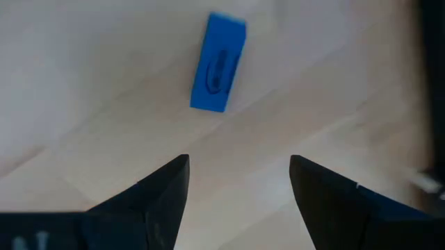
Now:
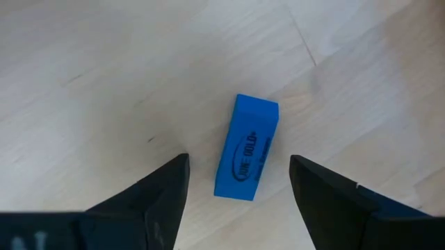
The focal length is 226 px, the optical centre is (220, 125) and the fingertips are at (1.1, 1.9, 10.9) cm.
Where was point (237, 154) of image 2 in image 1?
[210, 69]
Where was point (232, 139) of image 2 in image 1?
[205, 57]
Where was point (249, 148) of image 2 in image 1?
[220, 64]
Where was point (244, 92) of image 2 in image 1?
[217, 11]
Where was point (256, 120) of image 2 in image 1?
[226, 39]
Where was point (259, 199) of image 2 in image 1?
[230, 111]
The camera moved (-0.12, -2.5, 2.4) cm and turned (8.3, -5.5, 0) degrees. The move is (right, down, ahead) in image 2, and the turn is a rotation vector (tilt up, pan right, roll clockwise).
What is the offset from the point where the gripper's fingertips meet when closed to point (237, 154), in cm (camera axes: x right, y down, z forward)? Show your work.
Same point in image 1: (210, 69)
Lens distortion: small
Corrected for the turn = (210, 69) rotated by (-8.3, 5.5, 0) degrees = (232, 103)
Parallax in y = 103 − 154 = -51 px
Pixels from centre = 103 − 125 = -22 px
Depth = (focal length × move down − pixels from centre × move ahead) / parallax = (226 × (-2.5) − (-22) × 2.4) / (-51) = (-565 − (-52.8)) / (-51) = -512.2 / (-51) = 10.0 cm
Right of the camera = (x − centre x) × depth / focal length = (237 − 220) × 10.0 / 226 = 0.8 cm
Down from the camera = (y − centre y) × depth / focal length = (154 − 125) × 10.0 / 226 = 1.3 cm
From the fingertips = (right, down, depth) − fingertips = (0.8, 1.3, 10.0) − (1.1, 1.9, 10.9) = (-0.3, -0.6, -0.9) cm
Would closing now pinch that exact spot? yes
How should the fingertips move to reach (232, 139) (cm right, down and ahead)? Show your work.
Same point in image 1: (205, 57)
Lens distortion: small
Corrected for the turn = (205, 57) rotated by (-8.3, 5.5, 0) degrees = (227, 92)
Parallax in y = 92 − 139 = -47 px
Pixels from centre = 92 − 125 = -33 px
Depth = (focal length × move down − pixels from centre × move ahead) / parallax = (226 × (-2.5) − (-33) × 2.4) / (-47) = (-565 − (-79.2)) / (-47) = -485.8 / (-47) = 10.3 cm
Right of the camera = (x − centre x) × depth / focal length = (232 − 220) × 10.3 / 226 = 0.5 cm
Down from the camera = (y − centre y) × depth / focal length = (139 − 125) × 10.3 / 226 = 0.6 cm
From the fingertips = (right, down, depth) − fingertips = (0.5, 0.6, 10.3) − (1.1, 1.9, 10.9) = (-0.6, -1.3, -0.6) cm
Would closing now pinch that exact spot? maybe
